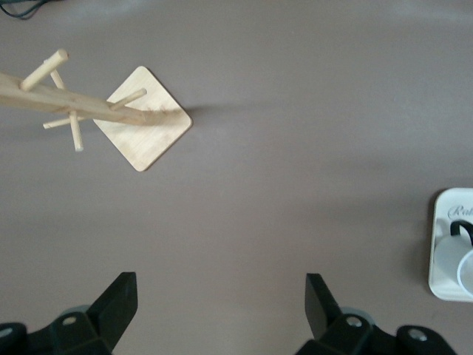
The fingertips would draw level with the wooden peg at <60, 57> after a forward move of 11.5 cm.
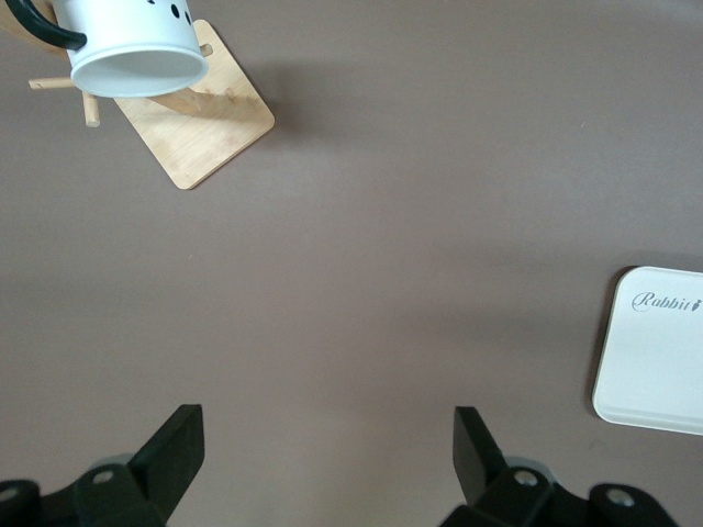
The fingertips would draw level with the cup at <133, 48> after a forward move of 12.7 cm.
